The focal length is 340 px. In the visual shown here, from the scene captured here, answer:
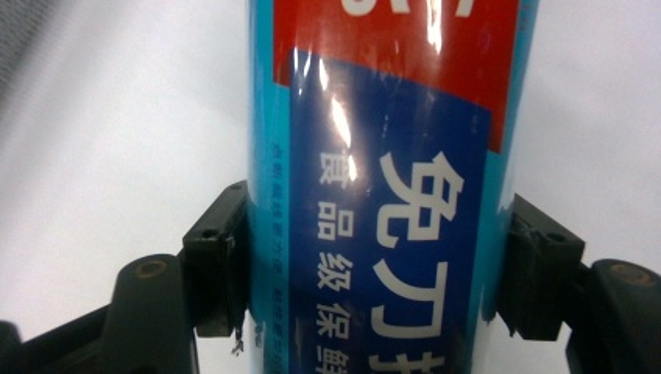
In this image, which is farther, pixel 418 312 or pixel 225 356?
pixel 225 356

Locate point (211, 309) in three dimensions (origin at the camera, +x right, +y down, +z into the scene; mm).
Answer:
(-25, 26, 71)

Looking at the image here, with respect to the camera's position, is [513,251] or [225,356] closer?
[513,251]

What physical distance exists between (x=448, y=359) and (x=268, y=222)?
0.044 m

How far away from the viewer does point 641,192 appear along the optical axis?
16.2cm

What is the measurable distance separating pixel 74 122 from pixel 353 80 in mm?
202

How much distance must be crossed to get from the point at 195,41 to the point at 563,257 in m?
0.191

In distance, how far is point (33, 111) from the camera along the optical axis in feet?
0.624

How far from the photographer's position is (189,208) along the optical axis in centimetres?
18.1

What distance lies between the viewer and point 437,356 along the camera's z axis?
65mm

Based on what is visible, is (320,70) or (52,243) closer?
(320,70)

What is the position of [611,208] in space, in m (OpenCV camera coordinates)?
(0.136, 0.010, 0.163)

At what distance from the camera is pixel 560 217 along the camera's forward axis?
0.540 ft

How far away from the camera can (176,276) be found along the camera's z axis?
0.203 feet

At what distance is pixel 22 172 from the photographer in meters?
0.190

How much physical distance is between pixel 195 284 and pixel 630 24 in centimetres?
22.1

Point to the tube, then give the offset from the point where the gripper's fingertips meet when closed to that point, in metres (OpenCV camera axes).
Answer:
[382, 234], offset (0.000, 0.001, -0.056)

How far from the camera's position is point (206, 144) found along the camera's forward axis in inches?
7.14
